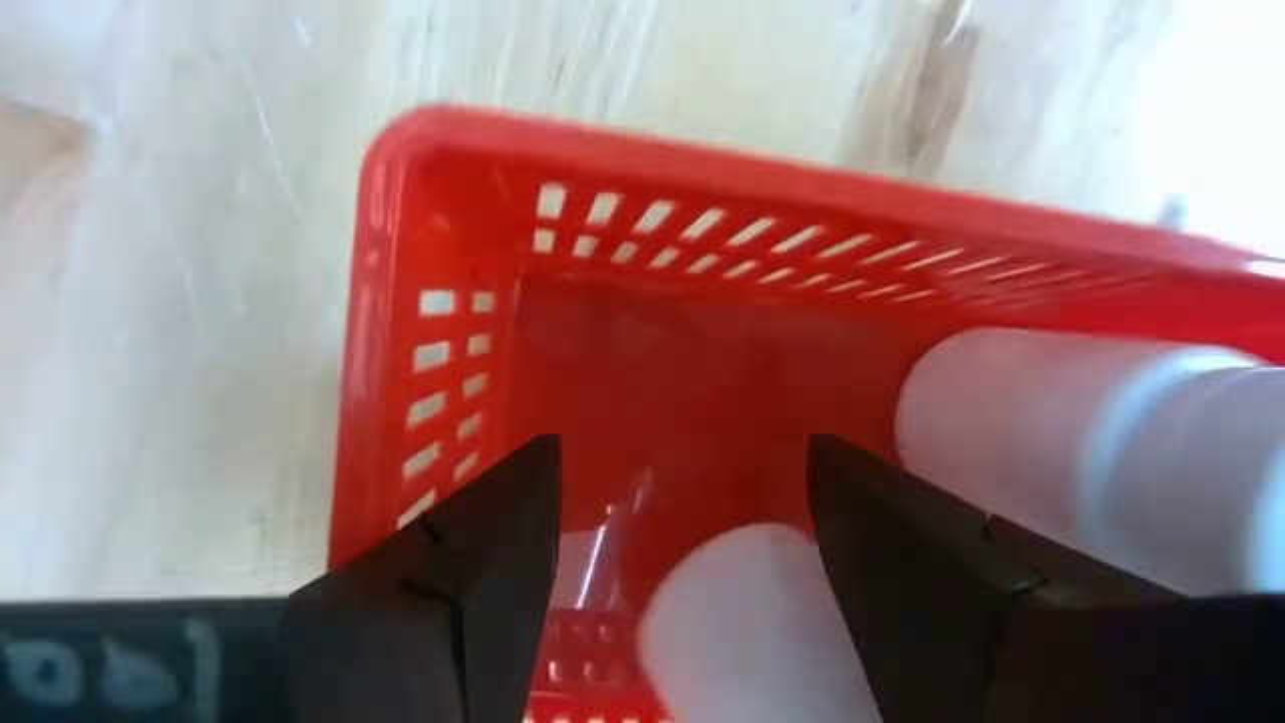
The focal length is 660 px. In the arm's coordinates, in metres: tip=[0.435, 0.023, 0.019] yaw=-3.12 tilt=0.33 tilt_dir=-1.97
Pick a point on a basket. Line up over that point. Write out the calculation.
Basket: pixel (675, 302)
Going straight down, the gripper lands at: (680, 448)
Gap right in the picture ≈ -0.001 m
Gap up in the picture ≈ 0.028 m
Picture right, in the arm's axes = (cos(yaw), sin(yaw)) = (cos(-3.12), sin(-3.12)) = (-1.000, -0.022)
Picture up, in the arm's axes = (-sin(yaw), cos(yaw)) = (0.022, -1.000)
Move = gap right × picture right + gap up × picture up = -0.001 × (-1.000, -0.022) + 0.028 × (0.022, -1.000) = (0.002, -0.028) m
Goal = tip + move = (0.435, 0.023) + (0.002, -0.028) = (0.437, -0.005) m
Distance to move = √(0.002² + (-0.028)²) = 0.028 m
Lined up to begin with (within 0.02 m)? 0.028 ≥ 0.02, so no
